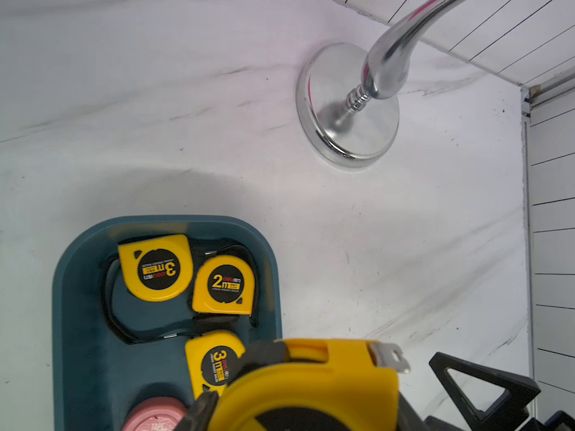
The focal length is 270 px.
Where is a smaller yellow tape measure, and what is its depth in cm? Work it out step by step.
Position in the image: (155, 260)
Endpoints: (151, 239), (163, 300)
Apparent span = sqrt((163 - 151)^2 + (300 - 239)^2) = 62 px
Real span ≈ 5.3 cm
Distance = focal length * real span / apparent span = 270 * 5.3 / 62 = 23.1 cm
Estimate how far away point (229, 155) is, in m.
0.304
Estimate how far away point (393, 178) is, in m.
0.393
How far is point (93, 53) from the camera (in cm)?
25.9
